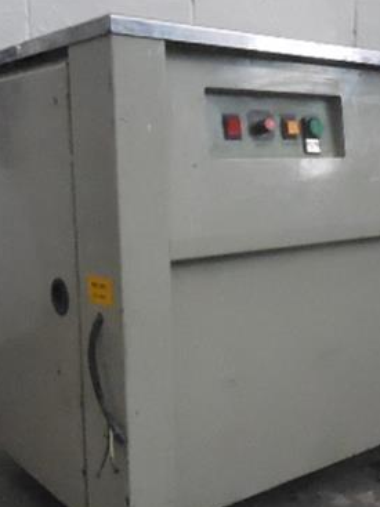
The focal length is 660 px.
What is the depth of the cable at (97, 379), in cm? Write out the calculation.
Endpoints: (96, 314), (121, 445)
Real span ≈ 16.8 cm
Span in pixels = √((121 − 96)² + (445 − 314)²) = 133 px
Depth = focal length × real span ÷ span in pixels = 660 × 16.8 ÷ 133 = 83.4 cm
